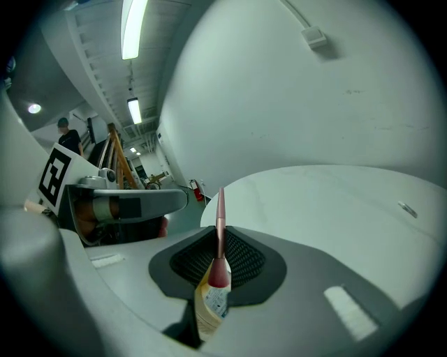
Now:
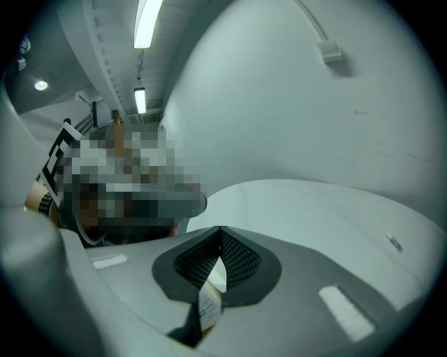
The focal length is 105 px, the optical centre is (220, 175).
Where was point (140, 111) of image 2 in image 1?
[135, 122]
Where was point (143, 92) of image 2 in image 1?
[136, 102]
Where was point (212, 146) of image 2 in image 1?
[212, 146]
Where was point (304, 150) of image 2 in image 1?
[304, 135]
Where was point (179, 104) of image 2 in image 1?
[174, 110]
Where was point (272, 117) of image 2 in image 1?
[268, 108]
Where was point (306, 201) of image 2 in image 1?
[314, 184]
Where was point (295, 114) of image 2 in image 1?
[290, 102]
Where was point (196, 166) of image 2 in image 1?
[198, 168]
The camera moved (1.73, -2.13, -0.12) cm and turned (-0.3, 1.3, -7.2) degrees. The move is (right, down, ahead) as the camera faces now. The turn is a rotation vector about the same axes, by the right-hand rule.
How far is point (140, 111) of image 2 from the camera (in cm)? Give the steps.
In image 1: (135, 122)
Lens distortion: too large to triangulate
Depth by eye ≈ 208.6 cm
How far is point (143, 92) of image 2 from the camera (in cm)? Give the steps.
In image 1: (136, 102)
Lens distortion: too large to triangulate
Depth by eye ≈ 139.8 cm
